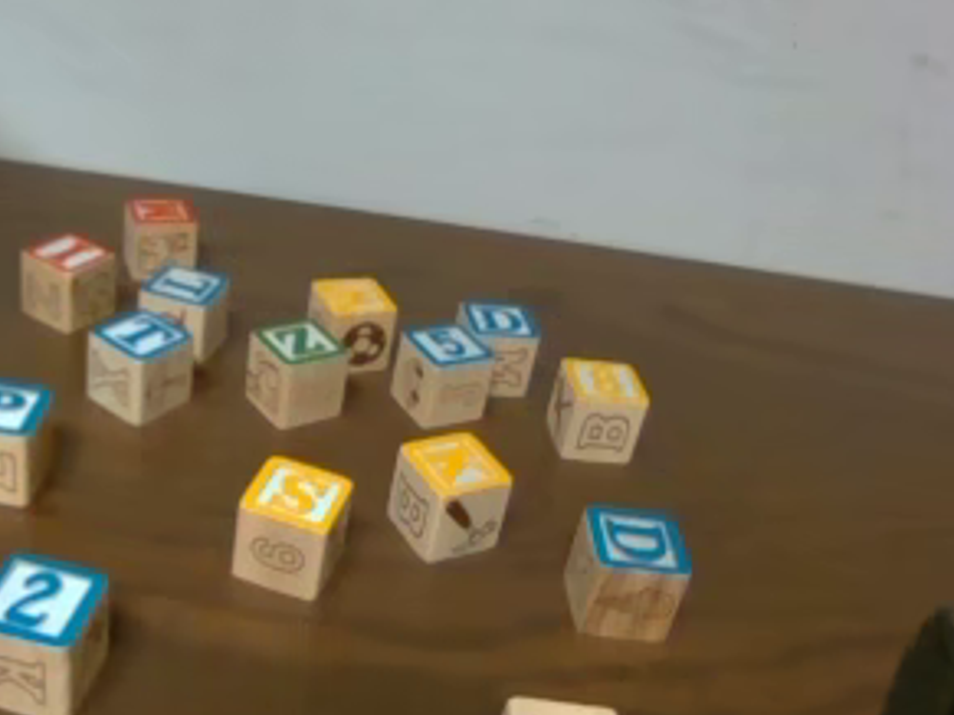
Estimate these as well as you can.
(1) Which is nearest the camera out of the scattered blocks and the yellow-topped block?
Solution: yellow-topped block
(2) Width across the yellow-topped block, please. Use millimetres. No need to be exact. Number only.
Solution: 35
